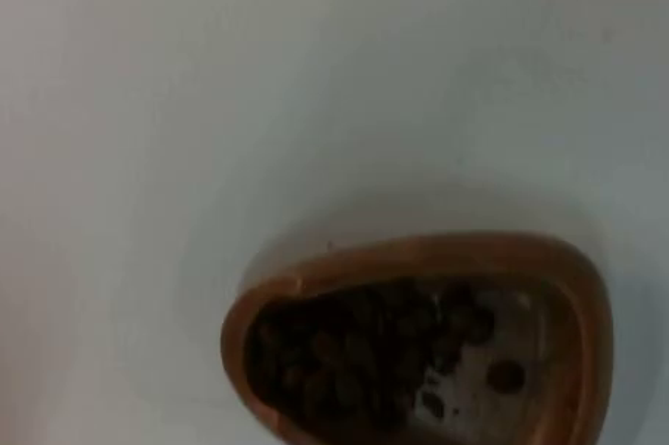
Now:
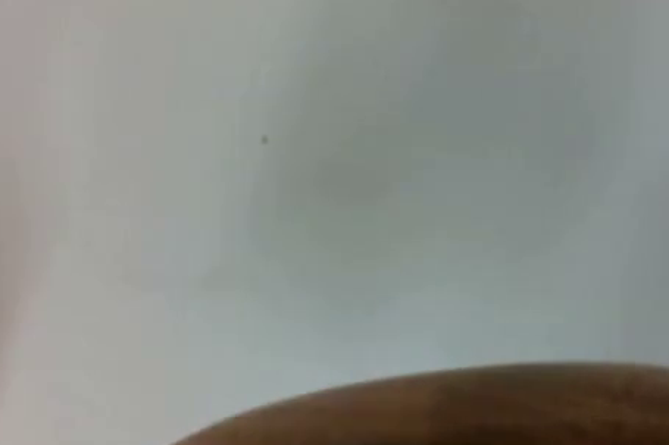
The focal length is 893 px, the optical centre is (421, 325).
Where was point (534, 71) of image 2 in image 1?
[648, 190]
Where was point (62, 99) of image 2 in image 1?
[93, 203]
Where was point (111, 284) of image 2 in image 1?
[140, 414]
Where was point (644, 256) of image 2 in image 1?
out of view
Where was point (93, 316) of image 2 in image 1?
out of view
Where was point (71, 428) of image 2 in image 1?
out of view
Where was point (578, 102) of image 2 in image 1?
out of view
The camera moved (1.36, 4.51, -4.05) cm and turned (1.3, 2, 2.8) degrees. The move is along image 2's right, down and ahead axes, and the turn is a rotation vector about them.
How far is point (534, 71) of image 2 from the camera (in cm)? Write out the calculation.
In image 1: (648, 190)
Lens distortion: small
Corrected for the turn = (648, 190) rotated by (-1.3, -2, -2.8) degrees = (608, 202)
Disparity in y = 202 − 71 = 131 px
Pixels from centre = 202 − 325 = -123 px
Depth = (focal length × move down − pixels from centre × move ahead) / disparity = (893 × 4.51 − (-123) × (-4.05)) / 131 = (4027.43 − 498.15) / 131 = 3529.28 / 131 = 26.9 cm
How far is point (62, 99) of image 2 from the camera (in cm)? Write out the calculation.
In image 1: (93, 203)
Lens distortion: small
Corrected for the turn = (93, 203) rotated by (-1.3, -2, -2.8) degrees = (53, 239)
Disparity in y = 239 − 99 = 140 px
Pixels from centre = 239 − 325 = -86 px
Depth = (focal length × move down − pixels from centre × move ahead) / disparity = (893 × 4.51 − (-86) × (-4.05)) / 140 = (4027.43 − 348.3) / 140 = 3679.13 / 140 = 26.3 cm
